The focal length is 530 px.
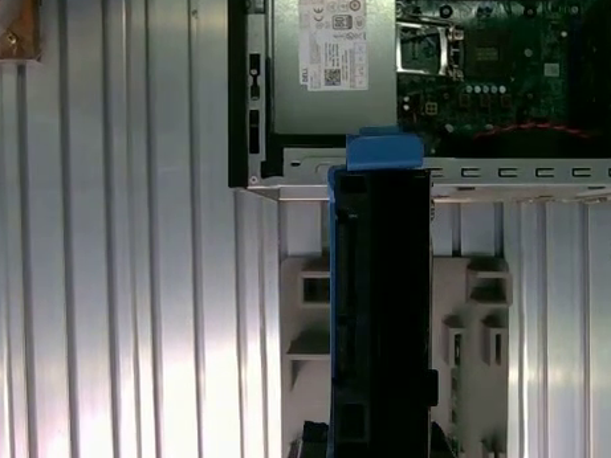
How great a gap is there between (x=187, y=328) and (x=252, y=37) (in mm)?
280

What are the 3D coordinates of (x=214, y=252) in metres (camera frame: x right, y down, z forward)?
(-0.083, 0.021, 0.487)

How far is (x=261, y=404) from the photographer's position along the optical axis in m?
0.487

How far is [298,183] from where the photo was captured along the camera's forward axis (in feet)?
1.016

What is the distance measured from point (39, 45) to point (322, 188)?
0.340 m

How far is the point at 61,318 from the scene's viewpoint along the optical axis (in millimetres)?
499

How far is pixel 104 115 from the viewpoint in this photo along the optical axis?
49.4 centimetres

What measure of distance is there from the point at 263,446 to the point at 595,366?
0.318 metres

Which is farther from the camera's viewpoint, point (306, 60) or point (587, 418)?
point (587, 418)

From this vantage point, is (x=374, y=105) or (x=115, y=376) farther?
(x=115, y=376)

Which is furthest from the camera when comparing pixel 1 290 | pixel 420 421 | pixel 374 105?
pixel 1 290

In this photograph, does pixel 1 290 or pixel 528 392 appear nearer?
pixel 528 392

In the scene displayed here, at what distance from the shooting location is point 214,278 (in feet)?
1.600

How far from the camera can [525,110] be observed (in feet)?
1.471

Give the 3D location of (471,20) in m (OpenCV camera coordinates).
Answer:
(0.146, -0.184, 0.451)

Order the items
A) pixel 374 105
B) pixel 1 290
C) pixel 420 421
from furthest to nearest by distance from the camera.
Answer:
1. pixel 1 290
2. pixel 374 105
3. pixel 420 421

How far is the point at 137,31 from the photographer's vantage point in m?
0.491

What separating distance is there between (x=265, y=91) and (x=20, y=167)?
0.301 m

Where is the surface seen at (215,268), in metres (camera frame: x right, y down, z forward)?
(-0.082, 0.036, 0.488)

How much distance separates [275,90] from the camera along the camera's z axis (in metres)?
0.323

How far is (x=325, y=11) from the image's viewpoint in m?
0.322

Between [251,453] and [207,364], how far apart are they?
0.093 m

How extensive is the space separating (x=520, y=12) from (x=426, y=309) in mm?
419
